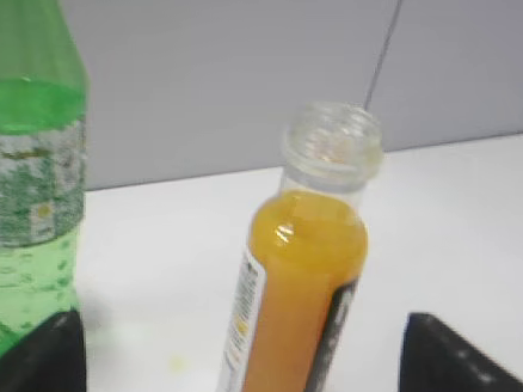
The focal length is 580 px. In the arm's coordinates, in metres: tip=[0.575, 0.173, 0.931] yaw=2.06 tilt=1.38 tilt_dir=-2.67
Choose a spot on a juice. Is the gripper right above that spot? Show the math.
Juice: at (291, 336)
Going straight down, the gripper lands: below the picture
Error right in the picture ≈ 0.032 m
Error up in the picture ≈ 0.098 m
Picture right, in the arm's axes = (cos(yaw), sin(yaw)) = (cos(2.06), sin(2.06)) = (-0.470, 0.883)
Picture up, in the arm's axes = (-sin(yaw), cos(yaw)) = (-0.883, -0.470)
Move = error right · picture right + error up · picture up = 0.032 · (-0.470, 0.883) + 0.098 · (-0.883, -0.470) = (-0.102, -0.018) m
New position = tip + move = (0.575, 0.173) + (-0.102, -0.018) = (0.473, 0.155) m
Distance to move = √((-0.102)² + (-0.018)²) = 0.104 m
Lined up (within 0.02 m)? 0.104 ≥ 0.02, so no
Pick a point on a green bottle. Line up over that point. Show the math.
Green bottle: at (16, 169)
Going straight down, the gripper lands: below the picture
Error right in the picture ≈ -0.094 m
Error up in the picture ≈ 0.139 m
Picture right, in the arm's axes = (cos(yaw), sin(yaw)) = (cos(2.06), sin(2.06)) = (-0.470, 0.883)
Picture up, in the arm's axes = (-sin(yaw), cos(yaw)) = (-0.883, -0.470)
Move = error right · picture right + error up · picture up = -0.094 · (-0.470, 0.883) + 0.139 · (-0.883, -0.470) = (-0.079, -0.148) m
New position = tip + move = (0.575, 0.173) + (-0.079, -0.148) = (0.496, 0.025) m
Distance to move = √((-0.079)² + (-0.148)²) = 0.168 m
Lined up to begin with (within 0.02 m)? 0.168 ≥ 0.02, so no
